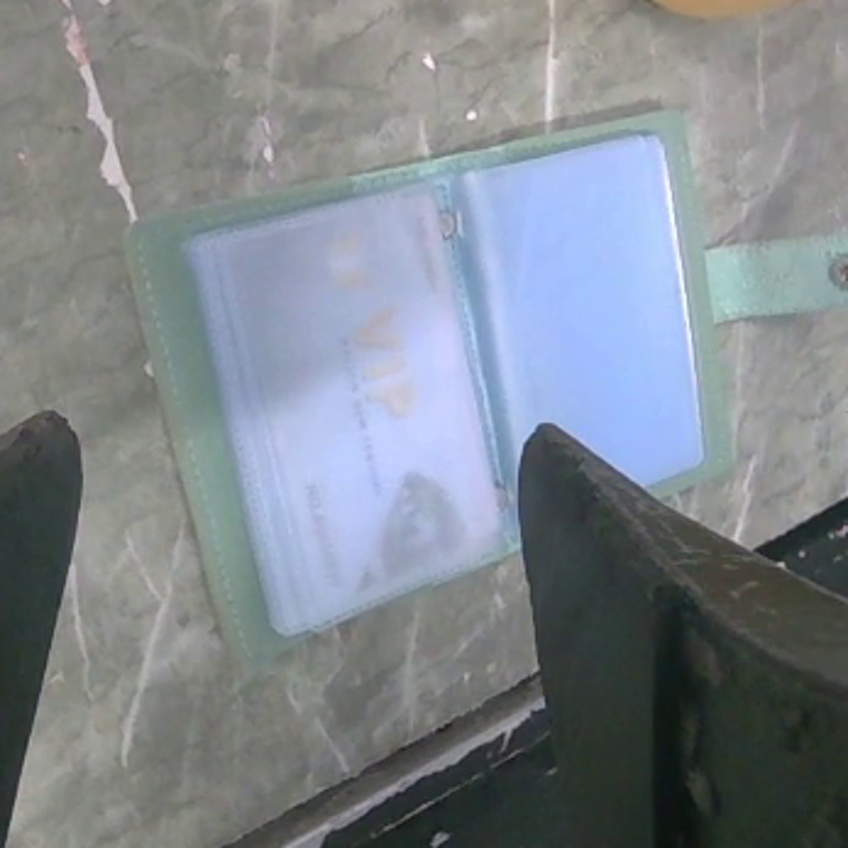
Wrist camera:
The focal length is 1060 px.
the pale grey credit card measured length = 9.3 cm.
